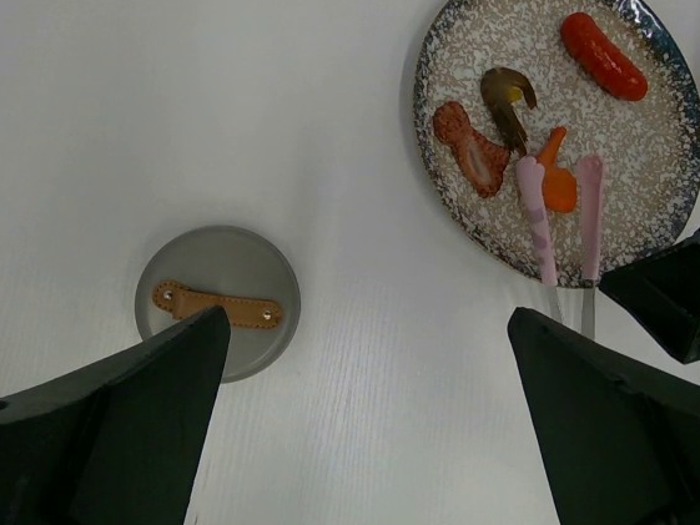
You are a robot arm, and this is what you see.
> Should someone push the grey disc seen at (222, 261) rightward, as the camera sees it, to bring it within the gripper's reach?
yes
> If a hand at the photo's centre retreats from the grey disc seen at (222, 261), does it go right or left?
right
